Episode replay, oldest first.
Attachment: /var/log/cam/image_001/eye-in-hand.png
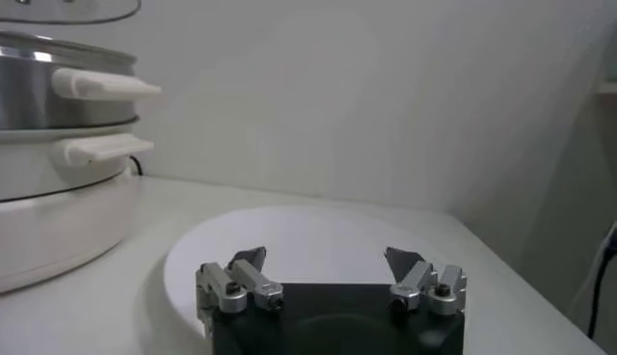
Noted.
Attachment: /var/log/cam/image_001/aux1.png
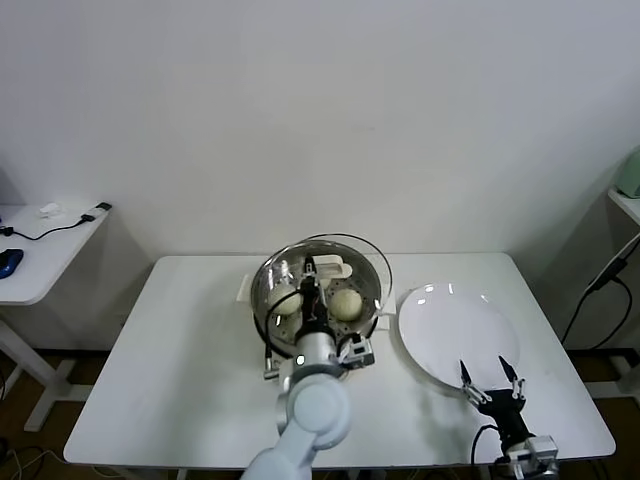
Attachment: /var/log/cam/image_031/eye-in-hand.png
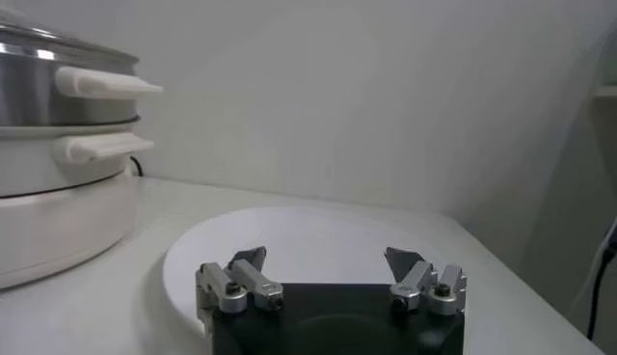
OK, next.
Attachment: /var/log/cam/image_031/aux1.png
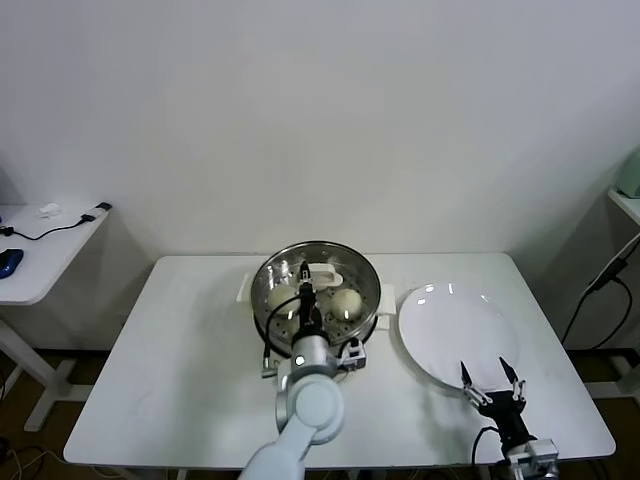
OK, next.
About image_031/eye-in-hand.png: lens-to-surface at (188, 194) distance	587mm
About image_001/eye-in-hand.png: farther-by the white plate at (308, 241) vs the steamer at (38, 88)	186mm
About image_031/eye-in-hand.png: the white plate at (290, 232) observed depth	446mm
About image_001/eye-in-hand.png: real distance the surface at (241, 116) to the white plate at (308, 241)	301mm
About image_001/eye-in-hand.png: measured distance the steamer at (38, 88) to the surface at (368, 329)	304mm
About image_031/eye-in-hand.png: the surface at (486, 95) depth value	592mm
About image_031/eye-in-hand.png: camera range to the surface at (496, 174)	632mm
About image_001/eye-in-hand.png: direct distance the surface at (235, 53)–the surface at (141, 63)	187mm
